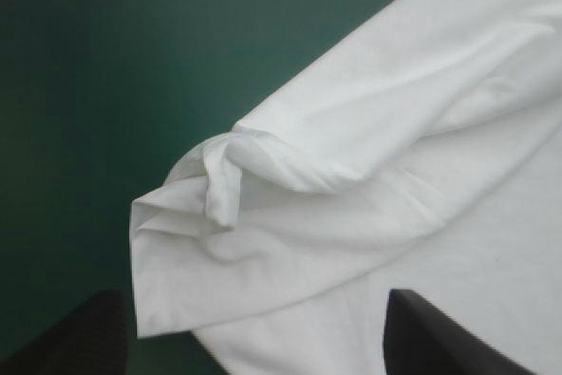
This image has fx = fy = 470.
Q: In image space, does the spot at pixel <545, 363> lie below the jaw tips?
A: Yes.
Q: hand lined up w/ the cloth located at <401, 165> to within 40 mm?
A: No.
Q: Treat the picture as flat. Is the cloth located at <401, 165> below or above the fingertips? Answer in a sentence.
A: In the picture, the cloth located at <401, 165> is above the fingertips.
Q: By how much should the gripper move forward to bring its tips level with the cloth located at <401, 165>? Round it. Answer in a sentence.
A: Moving straight along its axis, the tool tip reaches the level of the cloth located at <401, 165> after 18 cm.
